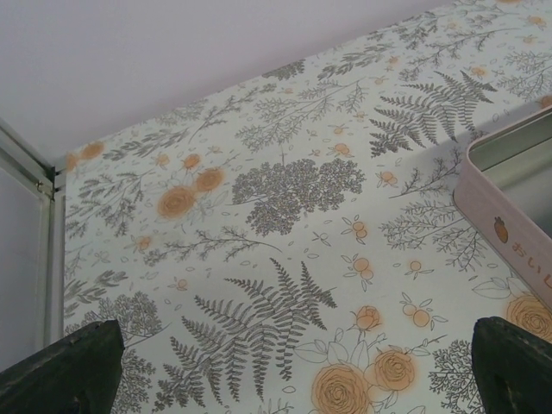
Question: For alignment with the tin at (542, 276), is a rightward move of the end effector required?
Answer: Yes.

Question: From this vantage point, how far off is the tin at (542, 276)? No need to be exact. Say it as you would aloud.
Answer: Twenty-five centimetres.

